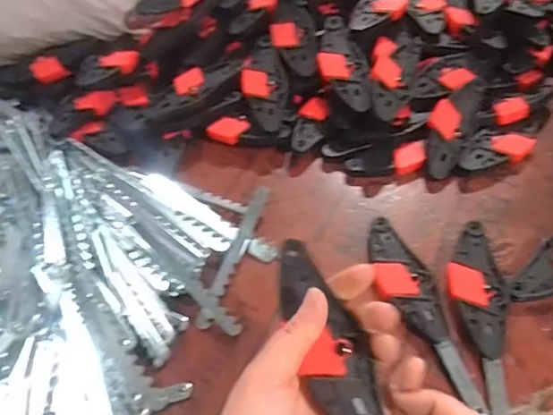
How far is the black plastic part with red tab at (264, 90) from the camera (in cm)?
55.5
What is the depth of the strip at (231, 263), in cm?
45.8
